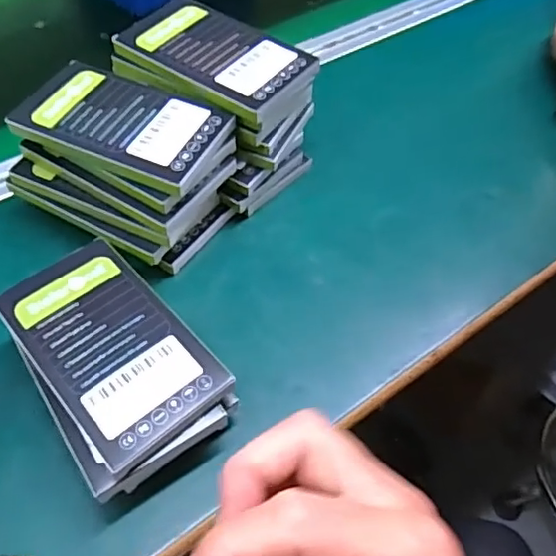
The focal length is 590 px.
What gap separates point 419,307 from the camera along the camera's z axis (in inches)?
16.44

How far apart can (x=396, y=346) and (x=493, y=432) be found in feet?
2.31

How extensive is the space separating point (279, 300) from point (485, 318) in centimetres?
14.3

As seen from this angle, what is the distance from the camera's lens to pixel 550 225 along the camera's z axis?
464 millimetres

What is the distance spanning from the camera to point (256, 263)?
1.426ft

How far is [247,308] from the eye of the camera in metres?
0.41

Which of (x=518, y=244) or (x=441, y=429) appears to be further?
(x=441, y=429)

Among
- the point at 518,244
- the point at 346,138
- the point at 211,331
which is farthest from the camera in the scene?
the point at 346,138

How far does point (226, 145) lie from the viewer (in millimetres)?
404

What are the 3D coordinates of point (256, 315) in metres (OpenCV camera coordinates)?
(-0.015, 0.026, 0.406)

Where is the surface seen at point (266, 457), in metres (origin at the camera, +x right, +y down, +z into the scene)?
(-0.004, 0.062, 0.207)

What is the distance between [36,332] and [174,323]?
3.07 inches

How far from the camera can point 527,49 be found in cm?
61.2

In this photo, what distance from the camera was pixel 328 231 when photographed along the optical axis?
456 millimetres

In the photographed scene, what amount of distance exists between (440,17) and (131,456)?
1.894 ft

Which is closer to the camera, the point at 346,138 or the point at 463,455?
the point at 346,138

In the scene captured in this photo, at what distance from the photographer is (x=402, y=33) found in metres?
0.64

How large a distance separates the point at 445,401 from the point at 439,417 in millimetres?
32

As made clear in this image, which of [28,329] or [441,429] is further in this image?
[441,429]

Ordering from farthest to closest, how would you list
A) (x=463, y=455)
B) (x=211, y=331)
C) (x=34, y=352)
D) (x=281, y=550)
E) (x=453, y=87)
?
1. (x=463, y=455)
2. (x=453, y=87)
3. (x=211, y=331)
4. (x=34, y=352)
5. (x=281, y=550)

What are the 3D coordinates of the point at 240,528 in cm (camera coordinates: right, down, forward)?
(-1.2, 7.6, 18.2)

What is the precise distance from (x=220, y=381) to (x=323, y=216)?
0.618ft

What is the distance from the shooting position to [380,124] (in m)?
0.55
